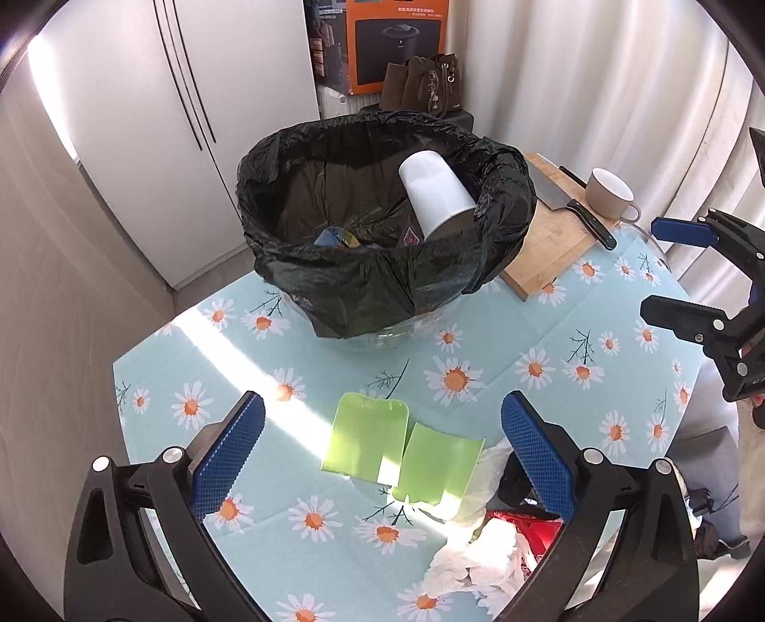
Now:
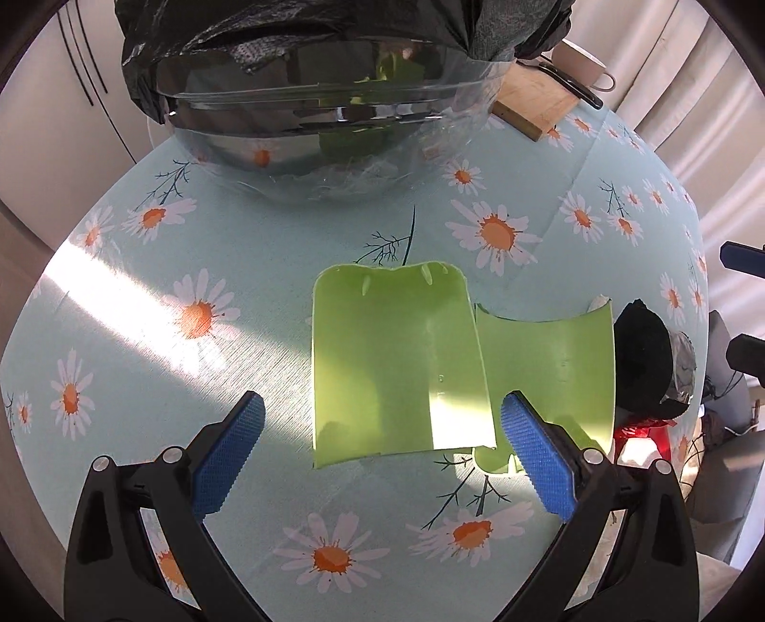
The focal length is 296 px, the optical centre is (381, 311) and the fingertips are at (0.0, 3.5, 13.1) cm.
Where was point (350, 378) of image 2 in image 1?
[348, 440]
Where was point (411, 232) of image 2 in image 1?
[402, 374]
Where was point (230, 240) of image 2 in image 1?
[307, 356]
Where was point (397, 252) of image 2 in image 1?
[390, 384]
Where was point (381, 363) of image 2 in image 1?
[364, 437]
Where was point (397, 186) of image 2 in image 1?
[402, 344]
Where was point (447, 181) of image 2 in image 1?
[436, 341]
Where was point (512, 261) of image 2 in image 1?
[458, 399]
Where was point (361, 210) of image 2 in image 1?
[378, 355]
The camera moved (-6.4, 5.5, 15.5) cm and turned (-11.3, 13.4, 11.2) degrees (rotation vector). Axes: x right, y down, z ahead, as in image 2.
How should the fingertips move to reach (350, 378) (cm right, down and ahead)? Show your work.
In image 1: (348, 440)
Lens distortion: small
With the camera's turn undone = (348, 440) rotated by (11.3, -13.4, -11.2) degrees = (300, 390)
Shift in x = 300 - 350 = -50 px
Pixels from centre = 300 - 381 = -81 px
Depth = (focal length * move right - pixels from centre * move ahead) / shift = (296 * (-6.4) - (-81) * 15.5) / (-50) = (-1894.4 - (-1255.5)) / (-50) = -638.9 / (-50) = 12.8 cm
Right of the camera = (x - centre x) * depth / focal length = (350 - 381) * 12.8 / 296 = -1.3 cm
Down from the camera = (y - centre y) * depth / focal length = (378 - 311) * 12.8 / 296 = 2.9 cm
Offset = (right, down, depth) - fingertips = (-1.3, 2.9, 12.8) - (0.0, 3.5, 13.1) = (-1.3, -0.6, -0.3) cm
Between the fingers? yes
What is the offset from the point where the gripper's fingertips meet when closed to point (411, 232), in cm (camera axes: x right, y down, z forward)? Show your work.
In image 1: (402, 374)
Lens distortion: small
With the camera's turn undone = (402, 374) rotated by (11.3, -13.4, -11.2) degrees = (339, 317)
Shift in y = 317 - 232 = 85 px
Pixels from centre = 317 - 311 = 6 px
Depth = (focal length * move down - pixels from centre * move ahead) / shift = (296 * 5.5 - 6 * 15.5) / 85 = (1628 - 93) / 85 = 1535 / 85 = 18.1 cm
Right of the camera ~ 1.9 cm
Down from the camera ~ -5.0 cm
Offset = (right, down, depth) - fingertips = (1.9, -5.0, 18.1) - (0.0, 3.5, 13.1) = (1.9, -8.5, 5.0) cm
Between the fingers? no
